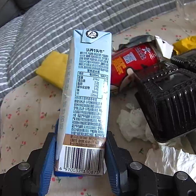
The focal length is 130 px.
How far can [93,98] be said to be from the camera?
0.114 m

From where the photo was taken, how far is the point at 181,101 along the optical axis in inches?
3.85

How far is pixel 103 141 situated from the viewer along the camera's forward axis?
10.9 centimetres

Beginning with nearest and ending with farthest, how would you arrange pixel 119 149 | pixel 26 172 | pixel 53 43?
1. pixel 26 172
2. pixel 119 149
3. pixel 53 43

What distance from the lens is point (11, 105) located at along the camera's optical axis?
30.7 cm

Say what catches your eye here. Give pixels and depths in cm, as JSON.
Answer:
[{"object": "cherry-print tablecloth", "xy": [24, 120], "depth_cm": 27.1}, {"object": "sofa", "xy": [79, 1], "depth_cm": 34.5}, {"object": "pale blue milk carton", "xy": [86, 89], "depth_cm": 11.5}]

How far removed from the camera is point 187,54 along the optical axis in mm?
153

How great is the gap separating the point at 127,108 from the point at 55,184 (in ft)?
0.461

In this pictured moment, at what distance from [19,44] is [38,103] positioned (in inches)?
8.64

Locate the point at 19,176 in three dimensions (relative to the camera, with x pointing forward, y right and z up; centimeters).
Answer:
(6.4, -3.8, -4.1)

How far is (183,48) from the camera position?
0.199 meters

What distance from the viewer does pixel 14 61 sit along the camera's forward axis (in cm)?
35.6

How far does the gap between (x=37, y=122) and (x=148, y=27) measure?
0.895 feet

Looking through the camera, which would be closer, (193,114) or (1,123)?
(193,114)

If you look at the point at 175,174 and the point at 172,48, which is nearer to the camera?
the point at 175,174

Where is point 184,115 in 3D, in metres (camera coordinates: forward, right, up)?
(0.099, 0.062, -0.013)

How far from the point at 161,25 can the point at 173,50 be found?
9.1 centimetres

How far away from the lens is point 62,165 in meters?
0.103
